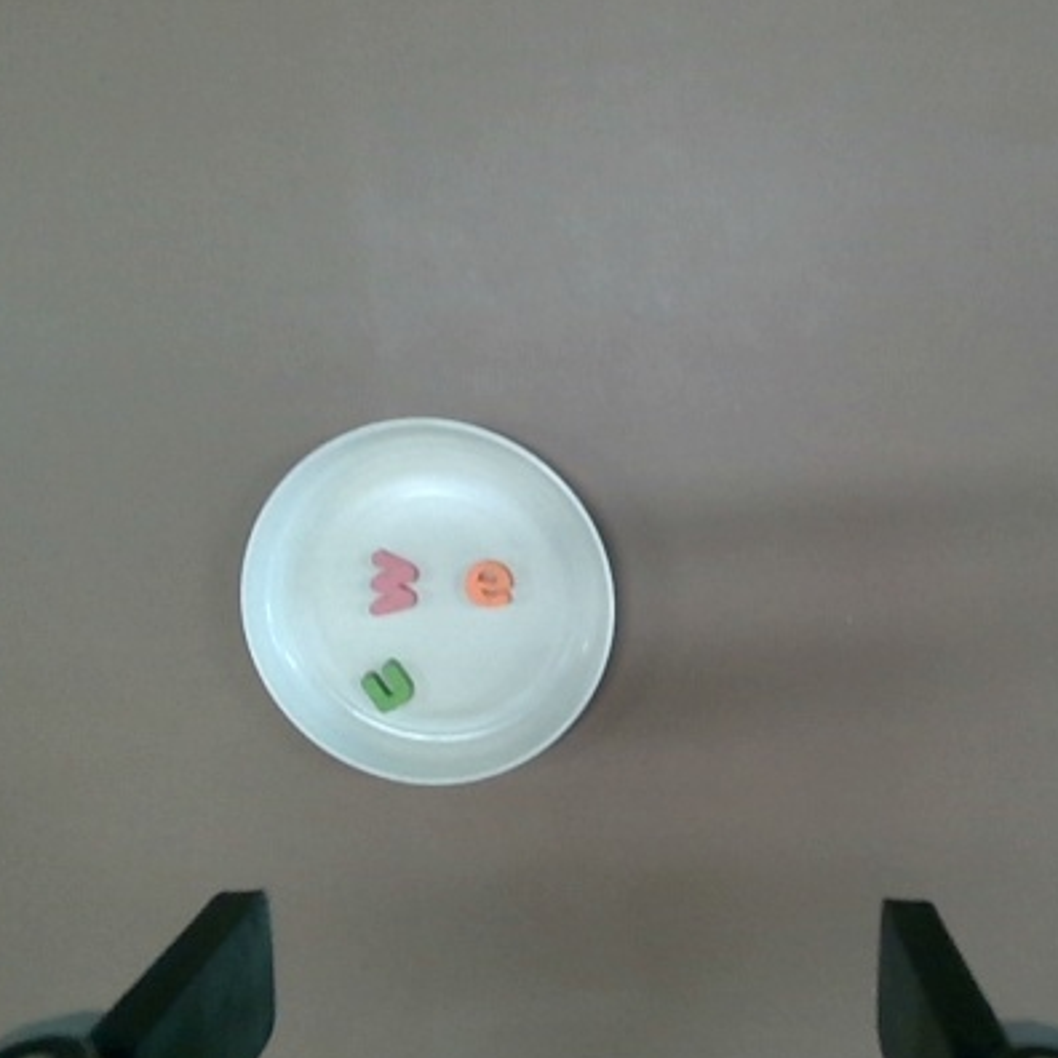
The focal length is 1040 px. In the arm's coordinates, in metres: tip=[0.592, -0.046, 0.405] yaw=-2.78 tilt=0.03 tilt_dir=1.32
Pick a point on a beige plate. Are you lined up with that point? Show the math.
Beige plate: at (541, 687)
Going straight down, the gripper lands at: (640, 546)
Gap right in the image ≈ -0.056 m
Gap up in the image ≈ -0.076 m
Image right, in the arm's axes = (cos(yaw), sin(yaw)) = (cos(-2.78), sin(-2.78)) = (-0.935, -0.354)
Image up, in the arm's axes = (-sin(yaw), cos(yaw)) = (0.354, -0.935)
Move = gap right × image right + gap up × image up = -0.056 × (-0.935, -0.354) + (-0.076) × (0.354, -0.935) = (0.025, 0.091) m
Goal = tip + move = (0.592, -0.046) + (0.025, 0.091) = (0.617, 0.045) m
Length of the move = √(0.025² + 0.091²) = 0.094 m
Lined up (within 0.02 m)? 0.094 ≥ 0.02, so no
